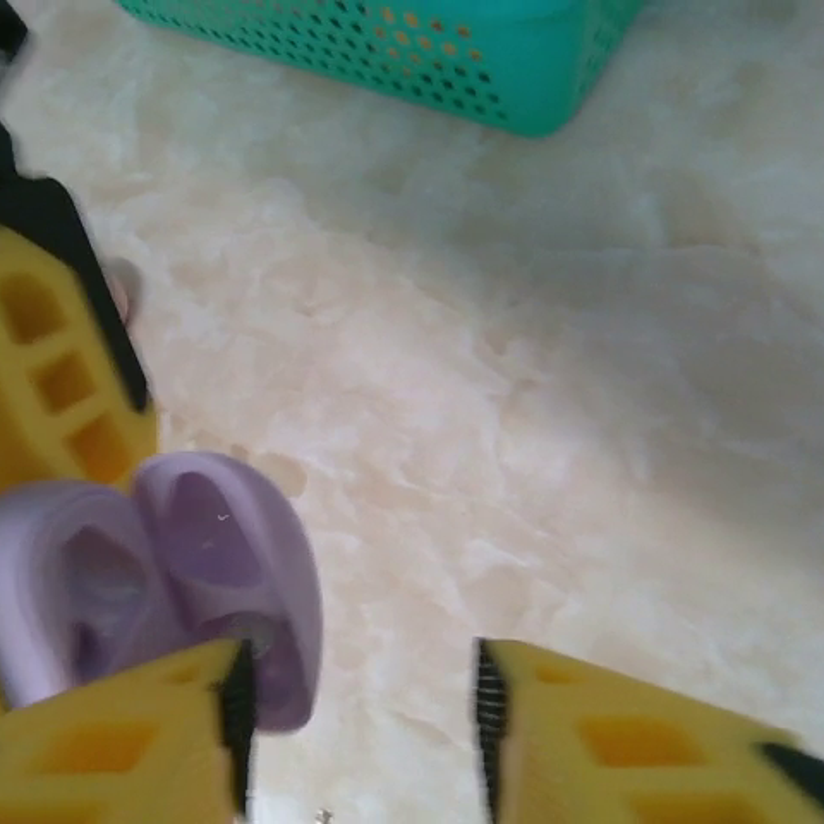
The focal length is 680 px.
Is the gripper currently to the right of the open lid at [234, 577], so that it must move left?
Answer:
yes
